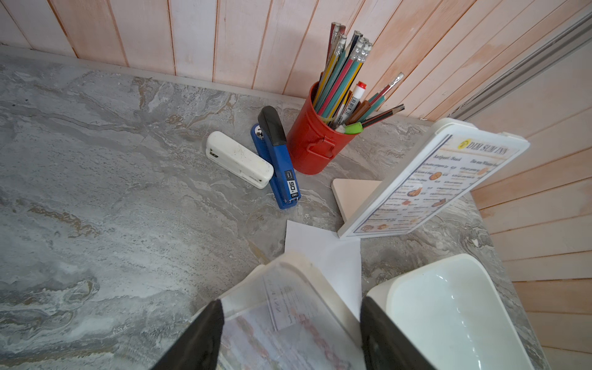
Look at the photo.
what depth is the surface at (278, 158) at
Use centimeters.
30.9 centimetres

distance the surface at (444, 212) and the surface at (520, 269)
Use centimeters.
26.4 centimetres

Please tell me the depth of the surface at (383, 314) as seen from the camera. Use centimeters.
8.0 centimetres

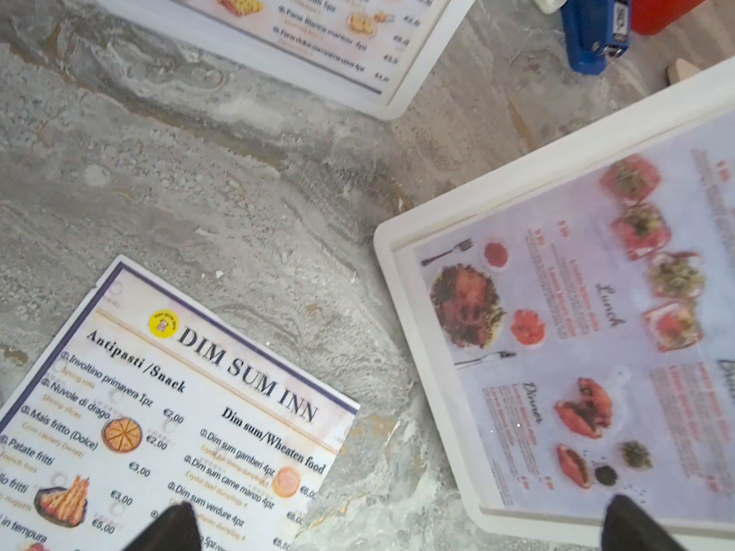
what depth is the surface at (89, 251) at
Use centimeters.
22.0 centimetres

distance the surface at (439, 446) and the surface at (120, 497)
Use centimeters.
16.0 centimetres

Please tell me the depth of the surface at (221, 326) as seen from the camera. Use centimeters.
23.4 centimetres

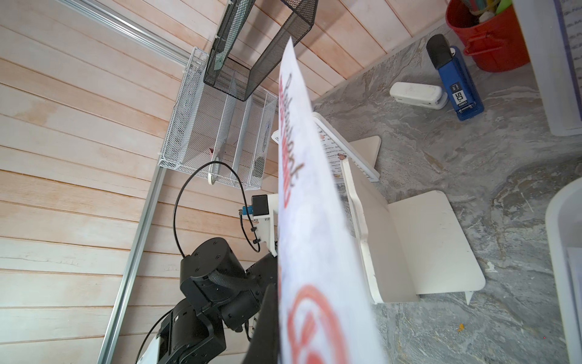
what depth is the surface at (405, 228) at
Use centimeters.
38.9 centimetres

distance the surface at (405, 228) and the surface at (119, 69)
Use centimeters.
84.7 centimetres

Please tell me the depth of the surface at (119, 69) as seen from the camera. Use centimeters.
60.7 centimetres

